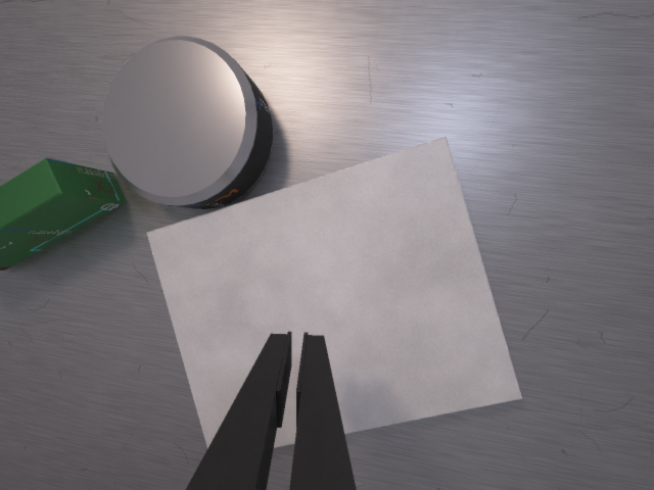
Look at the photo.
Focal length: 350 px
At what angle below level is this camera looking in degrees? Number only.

81

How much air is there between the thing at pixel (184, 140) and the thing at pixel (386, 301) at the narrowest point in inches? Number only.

0.2

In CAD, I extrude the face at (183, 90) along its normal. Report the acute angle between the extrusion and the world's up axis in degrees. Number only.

0

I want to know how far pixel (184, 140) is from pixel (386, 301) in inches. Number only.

5.0

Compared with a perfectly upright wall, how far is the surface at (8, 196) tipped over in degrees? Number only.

90

